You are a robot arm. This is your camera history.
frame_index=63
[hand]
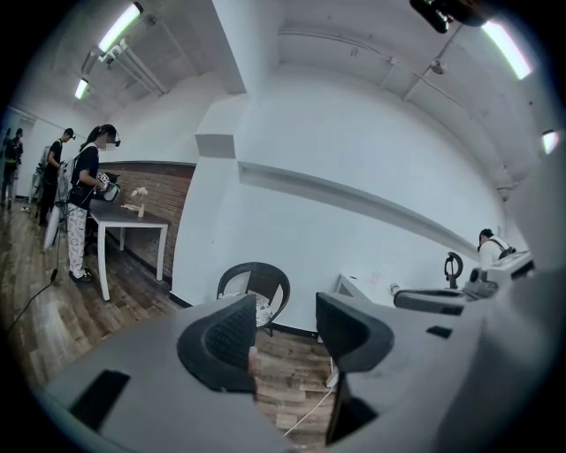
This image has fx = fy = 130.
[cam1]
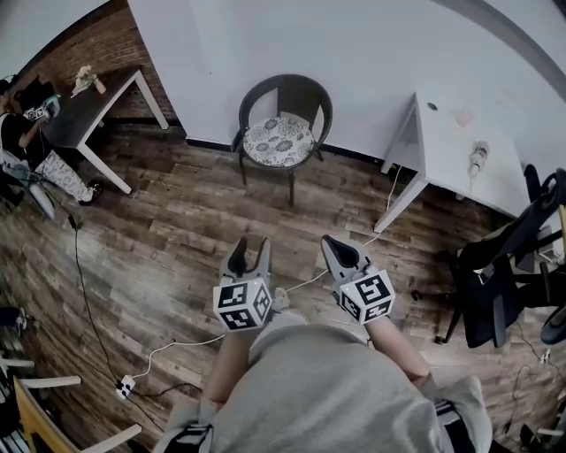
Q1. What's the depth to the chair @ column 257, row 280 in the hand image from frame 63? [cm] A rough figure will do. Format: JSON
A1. {"result_cm": 109}

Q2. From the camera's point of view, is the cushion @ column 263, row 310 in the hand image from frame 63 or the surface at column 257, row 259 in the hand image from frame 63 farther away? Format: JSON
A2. {"result": "surface at column 257, row 259 in the hand image from frame 63"}

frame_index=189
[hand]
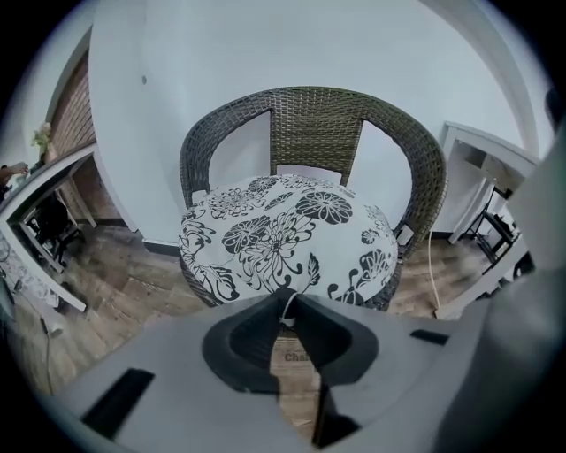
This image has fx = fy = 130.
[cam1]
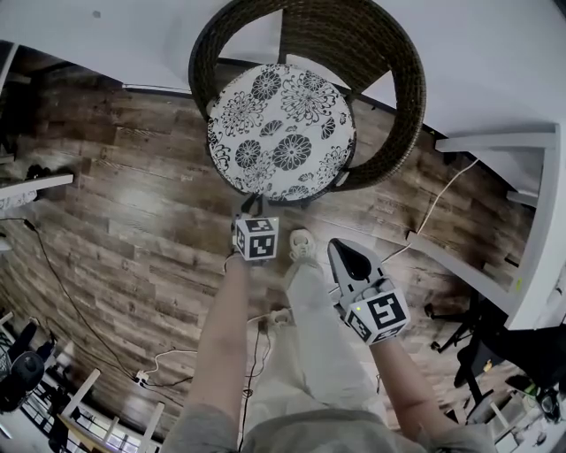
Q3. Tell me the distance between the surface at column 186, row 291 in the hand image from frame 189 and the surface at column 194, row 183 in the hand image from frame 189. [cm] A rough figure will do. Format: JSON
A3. {"result_cm": 49}

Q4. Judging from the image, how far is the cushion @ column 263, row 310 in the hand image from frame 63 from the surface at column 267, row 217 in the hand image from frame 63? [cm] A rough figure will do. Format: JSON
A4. {"result_cm": 76}

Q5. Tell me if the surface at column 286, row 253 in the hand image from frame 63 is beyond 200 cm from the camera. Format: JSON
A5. {"result": false}

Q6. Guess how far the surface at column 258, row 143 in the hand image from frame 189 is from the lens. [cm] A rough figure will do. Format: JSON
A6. {"result_cm": 40}

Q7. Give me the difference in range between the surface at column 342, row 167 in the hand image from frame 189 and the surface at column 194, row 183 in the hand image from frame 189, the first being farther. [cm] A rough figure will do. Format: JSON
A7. {"result_cm": 11}

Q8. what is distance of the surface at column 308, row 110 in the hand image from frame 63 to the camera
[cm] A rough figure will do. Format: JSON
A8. {"result_cm": 102}

